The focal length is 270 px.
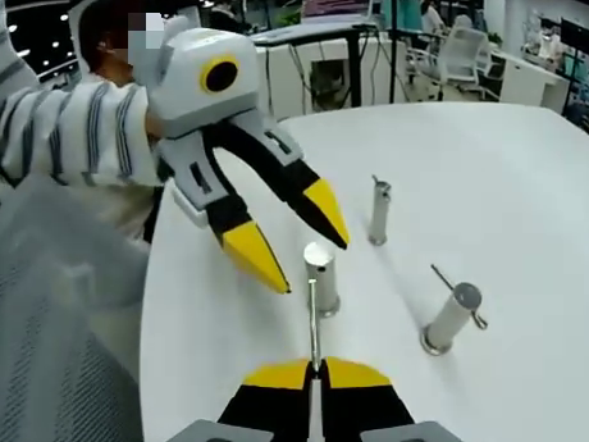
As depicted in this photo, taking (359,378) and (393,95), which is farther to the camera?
(393,95)

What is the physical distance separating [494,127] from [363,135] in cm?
31.0

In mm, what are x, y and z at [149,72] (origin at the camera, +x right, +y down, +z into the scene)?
(-94, -97, 137)

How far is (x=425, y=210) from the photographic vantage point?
0.273 meters

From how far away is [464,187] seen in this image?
29.5 centimetres

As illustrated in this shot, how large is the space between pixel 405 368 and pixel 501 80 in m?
3.762

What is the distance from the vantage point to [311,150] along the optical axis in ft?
1.297

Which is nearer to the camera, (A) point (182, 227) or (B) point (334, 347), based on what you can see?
(B) point (334, 347)

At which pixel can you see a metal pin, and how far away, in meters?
(323, 281), 0.169 meters

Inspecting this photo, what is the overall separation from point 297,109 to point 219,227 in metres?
1.910

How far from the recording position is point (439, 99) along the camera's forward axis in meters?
2.177

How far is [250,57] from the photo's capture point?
0.150m

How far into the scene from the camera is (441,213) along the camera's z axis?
0.876ft

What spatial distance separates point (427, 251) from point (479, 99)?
3.603 m

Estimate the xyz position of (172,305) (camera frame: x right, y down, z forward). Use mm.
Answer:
(-114, 76, 224)

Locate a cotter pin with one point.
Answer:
(313,322)

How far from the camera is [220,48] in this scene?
133 mm

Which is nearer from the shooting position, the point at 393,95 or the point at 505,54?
the point at 393,95

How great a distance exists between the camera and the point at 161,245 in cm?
28.5
